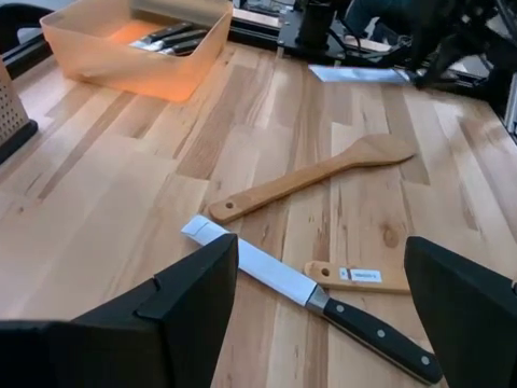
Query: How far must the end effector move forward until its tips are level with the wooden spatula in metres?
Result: Something like 0.282 metres.
